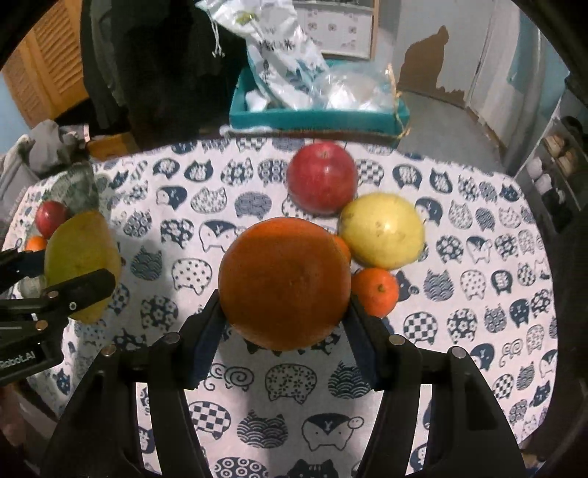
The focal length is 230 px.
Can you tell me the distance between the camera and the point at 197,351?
2.84 inches

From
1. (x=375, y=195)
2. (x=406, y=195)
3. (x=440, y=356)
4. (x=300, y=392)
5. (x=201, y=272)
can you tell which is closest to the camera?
(x=440, y=356)

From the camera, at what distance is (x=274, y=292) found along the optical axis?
0.087 metres

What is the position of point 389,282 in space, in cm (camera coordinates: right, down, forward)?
(8.4, 3.5, 16.6)

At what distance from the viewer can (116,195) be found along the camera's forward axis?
0.260 m

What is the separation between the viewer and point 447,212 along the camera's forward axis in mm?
226

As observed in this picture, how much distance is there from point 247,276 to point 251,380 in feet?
0.424

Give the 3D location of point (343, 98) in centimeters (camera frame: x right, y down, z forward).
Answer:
(11.7, -27.6, 37.8)

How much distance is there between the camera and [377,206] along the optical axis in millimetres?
175

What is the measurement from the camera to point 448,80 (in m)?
0.966

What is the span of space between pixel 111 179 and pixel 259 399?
1.218ft

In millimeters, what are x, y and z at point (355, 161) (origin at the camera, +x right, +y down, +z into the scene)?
(86, -91, 252)

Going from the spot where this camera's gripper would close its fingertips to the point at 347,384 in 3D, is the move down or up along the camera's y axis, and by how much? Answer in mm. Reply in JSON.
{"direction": "down", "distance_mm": 87}

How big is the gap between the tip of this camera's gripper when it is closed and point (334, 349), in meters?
0.088

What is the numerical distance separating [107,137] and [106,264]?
0.895 metres

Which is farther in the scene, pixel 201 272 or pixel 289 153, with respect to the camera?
pixel 289 153

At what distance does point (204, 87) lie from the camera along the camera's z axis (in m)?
0.468

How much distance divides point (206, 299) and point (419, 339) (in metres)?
0.207

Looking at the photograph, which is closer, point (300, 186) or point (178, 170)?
point (300, 186)

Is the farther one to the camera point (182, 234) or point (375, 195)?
point (182, 234)

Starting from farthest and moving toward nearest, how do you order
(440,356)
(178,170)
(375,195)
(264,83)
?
(264,83) > (178,170) > (375,195) > (440,356)

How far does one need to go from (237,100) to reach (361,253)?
404 mm

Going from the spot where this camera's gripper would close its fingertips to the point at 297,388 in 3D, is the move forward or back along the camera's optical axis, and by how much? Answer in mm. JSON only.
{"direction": "forward", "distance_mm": 30}

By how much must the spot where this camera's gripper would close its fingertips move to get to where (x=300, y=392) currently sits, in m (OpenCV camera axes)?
(0.012, 0.092, 0.028)

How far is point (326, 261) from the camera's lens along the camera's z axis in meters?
0.093

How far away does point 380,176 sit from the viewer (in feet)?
0.806

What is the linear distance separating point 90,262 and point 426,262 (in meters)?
0.295
